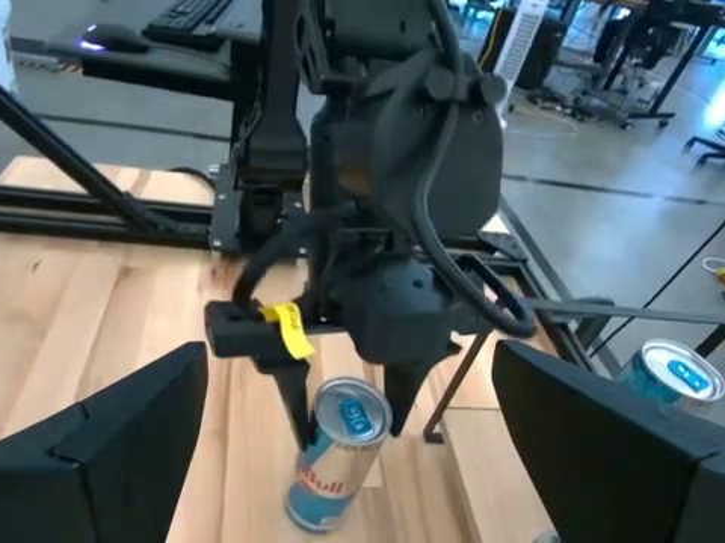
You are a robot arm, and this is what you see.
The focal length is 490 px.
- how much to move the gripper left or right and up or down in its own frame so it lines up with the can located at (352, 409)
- Right 0.6 in / down 5.5 in.
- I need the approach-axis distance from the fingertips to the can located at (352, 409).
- 6.8 in.
